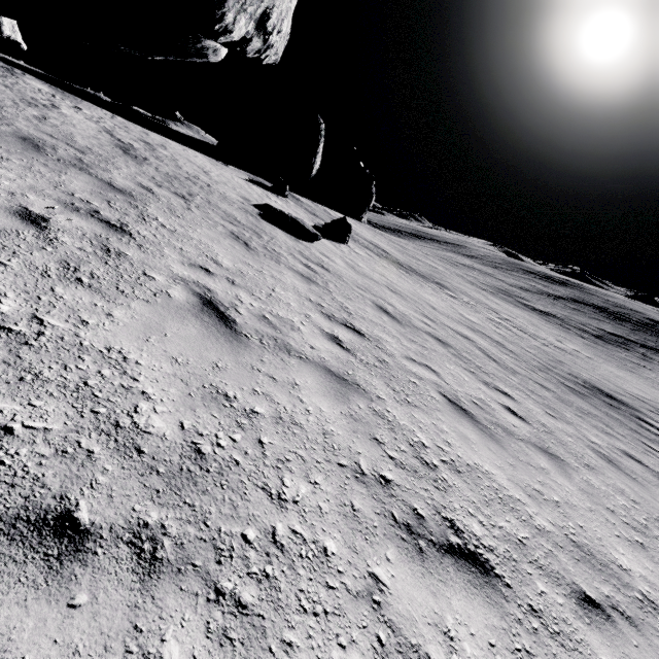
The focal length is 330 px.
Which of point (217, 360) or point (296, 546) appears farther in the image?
point (217, 360)

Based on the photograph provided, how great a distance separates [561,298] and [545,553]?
172 ft

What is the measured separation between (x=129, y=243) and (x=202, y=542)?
424 cm

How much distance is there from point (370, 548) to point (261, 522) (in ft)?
2.68

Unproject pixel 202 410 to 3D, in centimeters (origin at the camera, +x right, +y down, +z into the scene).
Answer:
(-101, 64, 262)

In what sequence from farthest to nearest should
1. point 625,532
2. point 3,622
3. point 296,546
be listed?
point 625,532
point 296,546
point 3,622

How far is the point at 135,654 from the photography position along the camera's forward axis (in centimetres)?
133

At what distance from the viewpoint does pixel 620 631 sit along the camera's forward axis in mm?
2828

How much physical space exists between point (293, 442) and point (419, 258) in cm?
3301

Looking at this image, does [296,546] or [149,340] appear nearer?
[296,546]

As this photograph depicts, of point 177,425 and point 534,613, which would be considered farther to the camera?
point 534,613

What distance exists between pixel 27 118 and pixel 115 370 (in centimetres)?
895

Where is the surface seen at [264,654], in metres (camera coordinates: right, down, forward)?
(-0.30, 1.50, 1.52)

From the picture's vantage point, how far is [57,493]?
1666 mm

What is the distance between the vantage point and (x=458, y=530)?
9.54 ft

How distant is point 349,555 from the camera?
2.18 metres

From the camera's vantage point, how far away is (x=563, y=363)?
55.1 ft

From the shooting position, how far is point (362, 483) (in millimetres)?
2820

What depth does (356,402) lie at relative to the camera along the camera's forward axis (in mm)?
3959

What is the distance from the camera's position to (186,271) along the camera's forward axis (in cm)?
476

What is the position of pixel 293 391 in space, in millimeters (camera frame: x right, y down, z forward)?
(-376, 659, 3484)

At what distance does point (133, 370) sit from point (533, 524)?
4315mm

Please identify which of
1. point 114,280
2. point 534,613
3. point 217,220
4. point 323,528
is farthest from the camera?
point 217,220
